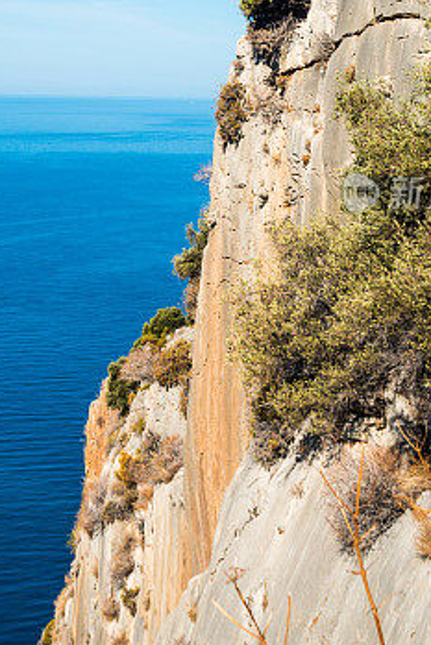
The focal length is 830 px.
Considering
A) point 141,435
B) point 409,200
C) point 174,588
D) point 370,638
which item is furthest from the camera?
point 141,435

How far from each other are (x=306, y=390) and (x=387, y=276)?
3421mm

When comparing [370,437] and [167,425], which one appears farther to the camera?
[167,425]

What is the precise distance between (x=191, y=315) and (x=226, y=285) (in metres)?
12.6

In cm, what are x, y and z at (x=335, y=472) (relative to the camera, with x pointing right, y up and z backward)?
(240, -294, -1780)

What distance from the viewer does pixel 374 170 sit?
62.4ft

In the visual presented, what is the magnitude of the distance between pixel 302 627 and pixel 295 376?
554 centimetres

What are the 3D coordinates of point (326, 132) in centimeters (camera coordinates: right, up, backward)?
(296, 511, -2189)

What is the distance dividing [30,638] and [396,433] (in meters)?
44.5

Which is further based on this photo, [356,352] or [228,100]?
[228,100]

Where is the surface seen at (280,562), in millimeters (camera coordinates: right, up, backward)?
(1293, -4896, -18475)

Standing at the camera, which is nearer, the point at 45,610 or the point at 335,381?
the point at 335,381

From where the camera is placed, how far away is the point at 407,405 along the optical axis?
16792 millimetres

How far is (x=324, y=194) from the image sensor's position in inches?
857

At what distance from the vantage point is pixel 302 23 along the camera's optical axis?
79.5 ft

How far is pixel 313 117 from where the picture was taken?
22.9m

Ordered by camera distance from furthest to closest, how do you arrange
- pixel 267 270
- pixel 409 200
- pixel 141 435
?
pixel 141 435 > pixel 267 270 > pixel 409 200

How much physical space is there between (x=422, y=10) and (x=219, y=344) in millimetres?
11344

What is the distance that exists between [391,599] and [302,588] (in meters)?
2.76

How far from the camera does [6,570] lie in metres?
60.2

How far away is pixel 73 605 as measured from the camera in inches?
1489

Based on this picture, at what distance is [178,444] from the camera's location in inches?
1231

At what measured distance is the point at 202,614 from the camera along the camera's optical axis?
2093 centimetres
